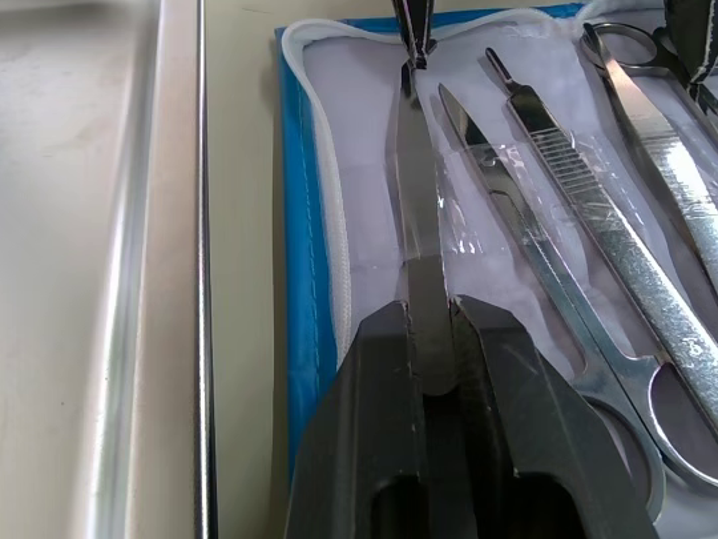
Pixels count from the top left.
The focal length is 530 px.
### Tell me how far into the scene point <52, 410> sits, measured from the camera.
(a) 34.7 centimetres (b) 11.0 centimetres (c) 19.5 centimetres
(b)

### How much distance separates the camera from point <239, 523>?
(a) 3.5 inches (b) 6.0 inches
(a)

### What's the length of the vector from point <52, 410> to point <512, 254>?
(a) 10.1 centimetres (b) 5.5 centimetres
(a)

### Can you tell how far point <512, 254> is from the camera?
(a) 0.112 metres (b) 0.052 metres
(a)

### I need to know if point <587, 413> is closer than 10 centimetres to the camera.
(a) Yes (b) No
(a)

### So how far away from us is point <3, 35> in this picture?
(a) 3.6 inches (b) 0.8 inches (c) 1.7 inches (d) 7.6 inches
(d)

